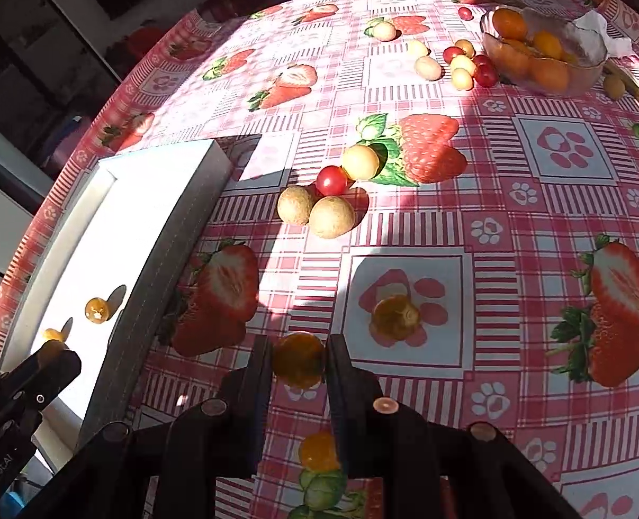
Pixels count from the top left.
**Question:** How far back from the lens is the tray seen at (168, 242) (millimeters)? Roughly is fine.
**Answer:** 207

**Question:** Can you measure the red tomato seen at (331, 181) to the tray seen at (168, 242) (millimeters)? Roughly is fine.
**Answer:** 118

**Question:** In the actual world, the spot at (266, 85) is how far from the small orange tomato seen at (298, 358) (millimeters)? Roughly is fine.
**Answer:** 322

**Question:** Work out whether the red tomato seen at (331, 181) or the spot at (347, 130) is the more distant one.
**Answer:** spot at (347, 130)

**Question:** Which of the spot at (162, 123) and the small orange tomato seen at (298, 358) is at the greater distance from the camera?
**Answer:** spot at (162, 123)

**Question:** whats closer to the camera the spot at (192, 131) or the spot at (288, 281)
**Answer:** spot at (288, 281)

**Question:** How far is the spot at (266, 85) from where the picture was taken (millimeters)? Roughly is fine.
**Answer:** 330

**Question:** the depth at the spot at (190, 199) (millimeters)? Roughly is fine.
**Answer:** 222

